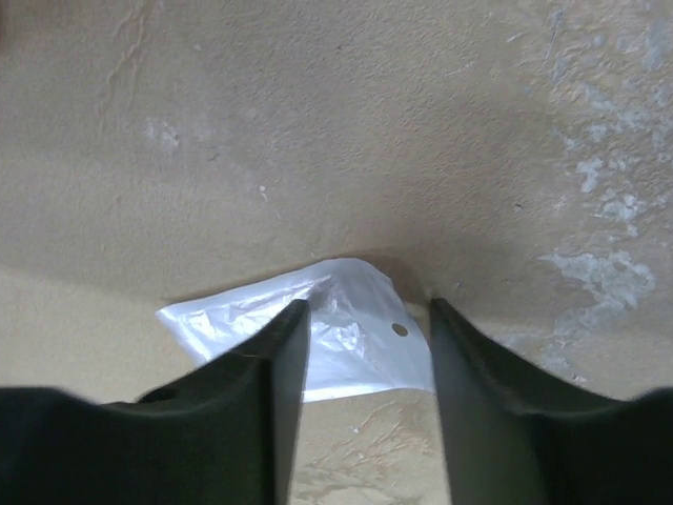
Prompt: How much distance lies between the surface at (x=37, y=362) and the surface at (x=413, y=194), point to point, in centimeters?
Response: Estimated: 20.2 cm.

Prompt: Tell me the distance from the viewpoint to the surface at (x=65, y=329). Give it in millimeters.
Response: 204 mm from the camera.

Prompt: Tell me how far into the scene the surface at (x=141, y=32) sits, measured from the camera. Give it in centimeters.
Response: It's 12.2 cm away.

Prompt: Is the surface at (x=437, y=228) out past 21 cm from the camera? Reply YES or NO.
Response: NO

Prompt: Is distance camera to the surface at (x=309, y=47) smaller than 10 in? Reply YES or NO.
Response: YES

